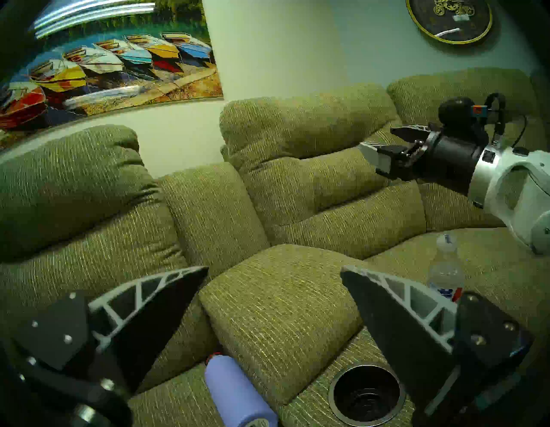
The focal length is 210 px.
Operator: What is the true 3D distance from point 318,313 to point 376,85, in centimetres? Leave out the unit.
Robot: 94.6
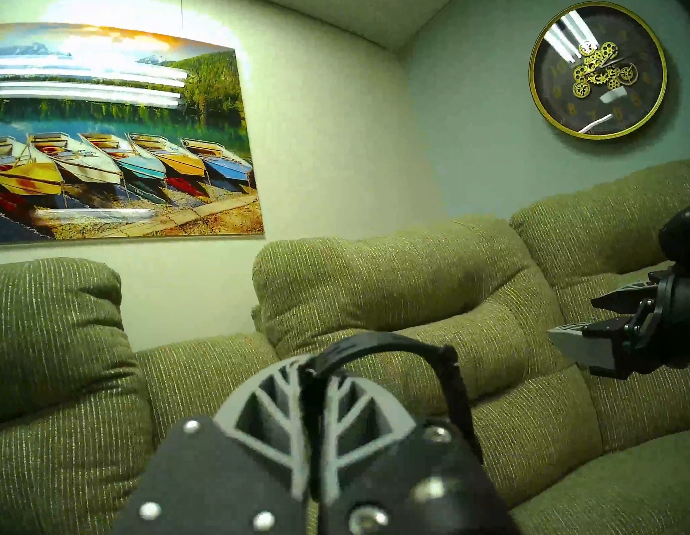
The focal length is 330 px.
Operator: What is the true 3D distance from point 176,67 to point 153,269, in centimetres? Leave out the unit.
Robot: 75.0
